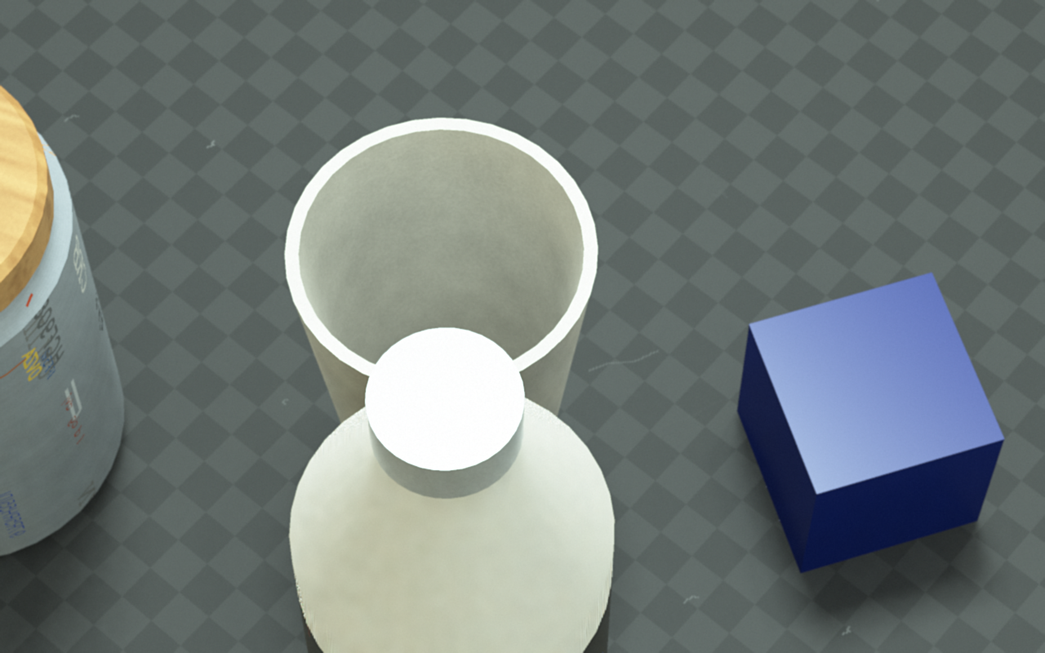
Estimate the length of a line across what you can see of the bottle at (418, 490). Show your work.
Physical span ≈ 6.4 cm
Edges: (297, 490), (607, 490)
Apparent span = 607 - 297 = 310 px
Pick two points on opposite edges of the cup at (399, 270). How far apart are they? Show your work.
Physical span ≈ 7.2 cm
Edges: (286, 274), (596, 264)
Apparent span = √((596 - 286)² + (274 - 264)²) = 310 px
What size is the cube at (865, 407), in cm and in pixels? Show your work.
Physical span ≈ 6.7 cm
Edges: (833, 300), (905, 541)
Apparent span = √((905 - 833)² + (541 - 300)²) = 252 px
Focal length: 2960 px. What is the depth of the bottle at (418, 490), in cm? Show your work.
Distance = focal length × physical span / apparent span = 2960 × 6.4 / 310 = 61.1 cm
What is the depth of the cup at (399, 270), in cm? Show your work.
Distance = focal length × physical span / apparent span = 2960 × 7.2 / 310 = 68.7 cm
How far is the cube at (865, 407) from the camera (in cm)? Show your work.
Distance = focal length × physical span / apparent span = 2960 × 6.7 / 252 = 78.7 cm
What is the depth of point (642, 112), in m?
0.824
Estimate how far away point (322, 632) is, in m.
0.611
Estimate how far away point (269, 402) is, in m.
0.782
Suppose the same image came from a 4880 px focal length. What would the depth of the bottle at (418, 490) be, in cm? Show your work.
Distance = focal length × physical span / apparent span = 4880 × 6.4 / 310 = 100.7 cm
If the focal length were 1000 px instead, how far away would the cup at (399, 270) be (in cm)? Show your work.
Distance = focal length × physical span / apparent span = 1000 × 7.2 / 310 = 23.2 cm
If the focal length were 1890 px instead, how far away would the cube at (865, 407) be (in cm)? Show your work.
Distance = focal length × physical span / apparent span = 1890 × 6.7 / 252 = 50.2 cm
